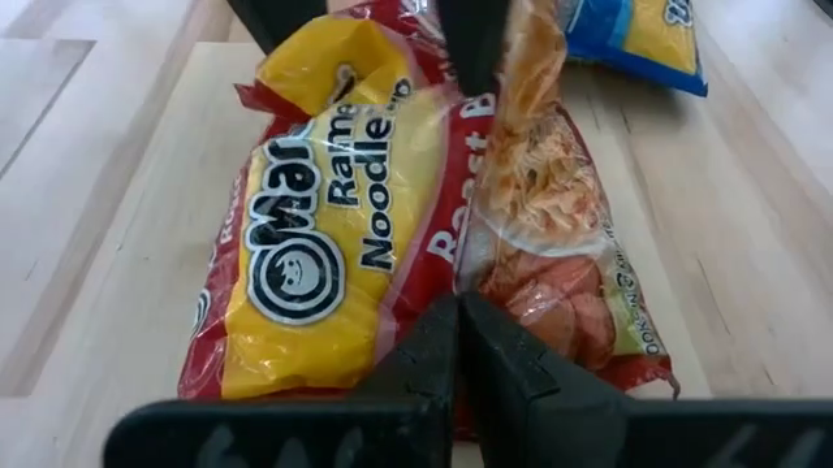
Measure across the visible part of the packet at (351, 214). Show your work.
Actual span ≈ 5.6 cm
Opposite edges: (232, 191), (457, 236)
Apparent span = √((457 − 232)² + (236 − 191)²) = 229 px
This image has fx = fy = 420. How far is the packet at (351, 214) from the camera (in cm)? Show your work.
Depth = focal length × actual span / apparent span = 420 × 5.6 / 229 = 10.3 cm
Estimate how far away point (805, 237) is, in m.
0.13
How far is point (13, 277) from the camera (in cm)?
11.5
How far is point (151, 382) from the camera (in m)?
0.10
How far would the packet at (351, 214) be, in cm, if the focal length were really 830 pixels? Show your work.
Depth = focal length × actual span / apparent span = 830 × 5.6 / 229 = 20.3 cm
